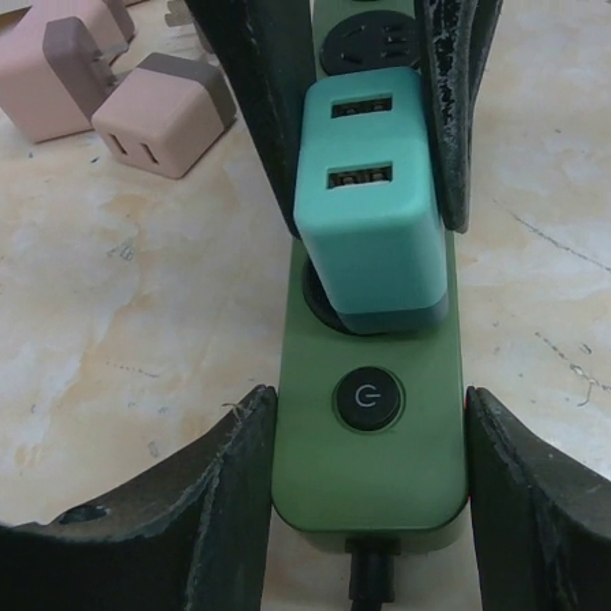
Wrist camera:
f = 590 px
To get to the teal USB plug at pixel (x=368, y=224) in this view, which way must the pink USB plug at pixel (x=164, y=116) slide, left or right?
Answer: right
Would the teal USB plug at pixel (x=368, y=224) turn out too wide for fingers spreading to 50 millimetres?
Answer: no
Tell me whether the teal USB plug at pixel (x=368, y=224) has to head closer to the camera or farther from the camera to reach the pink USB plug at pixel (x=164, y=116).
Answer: farther
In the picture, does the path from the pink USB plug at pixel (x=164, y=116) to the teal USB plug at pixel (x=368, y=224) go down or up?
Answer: down
